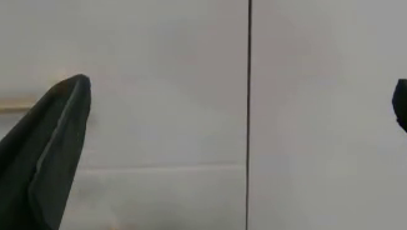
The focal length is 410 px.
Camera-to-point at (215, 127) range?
The depth is 34.1 centimeters.
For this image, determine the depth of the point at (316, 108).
Close to 32.6 centimeters.
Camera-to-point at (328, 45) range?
28.0 centimeters or so.
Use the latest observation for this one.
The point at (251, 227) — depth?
About 46.1 centimeters.
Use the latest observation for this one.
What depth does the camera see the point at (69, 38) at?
It's 27.6 centimeters away.
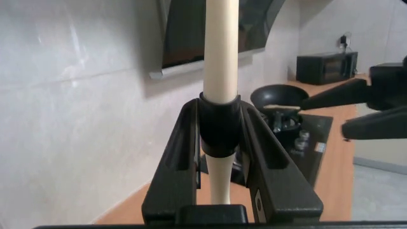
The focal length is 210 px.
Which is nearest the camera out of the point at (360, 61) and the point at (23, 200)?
The point at (23, 200), by the look of it.
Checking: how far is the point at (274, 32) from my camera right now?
Depth: 137.4 centimeters.
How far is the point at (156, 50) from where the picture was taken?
Close to 69.8 centimeters.
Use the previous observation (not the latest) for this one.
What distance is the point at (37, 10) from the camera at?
It's about 26.1 centimeters away.
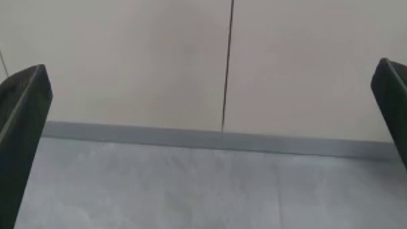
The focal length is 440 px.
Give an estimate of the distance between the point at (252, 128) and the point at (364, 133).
Somewhere around 22.1 centimeters.
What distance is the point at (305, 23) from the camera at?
Around 69.9 centimeters.
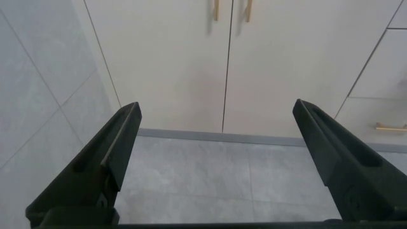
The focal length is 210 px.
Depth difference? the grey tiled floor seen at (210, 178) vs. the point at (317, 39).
I'd say 28.5 centimeters.
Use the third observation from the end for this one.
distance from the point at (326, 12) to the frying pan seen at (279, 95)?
Around 97.3 centimeters.
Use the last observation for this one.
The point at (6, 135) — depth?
Depth: 39.6 centimeters.
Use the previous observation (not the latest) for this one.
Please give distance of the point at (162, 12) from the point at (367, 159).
Best guess: 59.8 centimeters.
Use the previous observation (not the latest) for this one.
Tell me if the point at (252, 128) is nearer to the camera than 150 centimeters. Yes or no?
Yes
